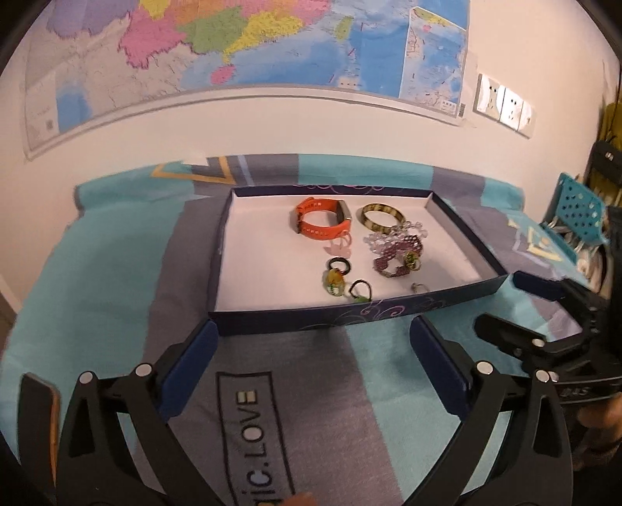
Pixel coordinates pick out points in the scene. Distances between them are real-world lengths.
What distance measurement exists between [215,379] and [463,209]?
1.393 feet

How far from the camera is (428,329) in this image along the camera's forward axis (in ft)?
0.30

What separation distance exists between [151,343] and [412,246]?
0.889 ft

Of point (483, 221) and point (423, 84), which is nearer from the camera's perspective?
point (423, 84)

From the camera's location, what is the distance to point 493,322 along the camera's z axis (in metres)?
0.11

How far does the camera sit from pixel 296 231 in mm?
269

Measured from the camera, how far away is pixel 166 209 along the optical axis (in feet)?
0.97

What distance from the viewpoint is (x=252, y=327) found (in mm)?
162

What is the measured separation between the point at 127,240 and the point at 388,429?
0.34 meters

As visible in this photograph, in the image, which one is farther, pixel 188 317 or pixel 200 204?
pixel 200 204

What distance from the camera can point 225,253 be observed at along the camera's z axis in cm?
23.2

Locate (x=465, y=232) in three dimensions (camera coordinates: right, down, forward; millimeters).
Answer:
(202, -24, 272)

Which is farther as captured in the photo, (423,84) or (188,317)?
(423,84)

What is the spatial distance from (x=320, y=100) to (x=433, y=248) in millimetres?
265

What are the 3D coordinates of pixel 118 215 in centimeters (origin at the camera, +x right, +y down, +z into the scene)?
(-30.3, -5.5, 27.8)

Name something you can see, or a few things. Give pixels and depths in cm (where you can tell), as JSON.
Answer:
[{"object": "purple bead bracelet", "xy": [397, 258]}, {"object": "orange watch", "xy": [322, 223]}, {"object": "black ring", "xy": [339, 266]}, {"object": "bangle", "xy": [382, 219]}, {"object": "patterned cloth", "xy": [117, 273], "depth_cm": 19.5}, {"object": "green bead ring", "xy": [360, 293]}]

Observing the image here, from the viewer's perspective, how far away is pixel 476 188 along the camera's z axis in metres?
0.43

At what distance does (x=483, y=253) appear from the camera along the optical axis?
0.24 m
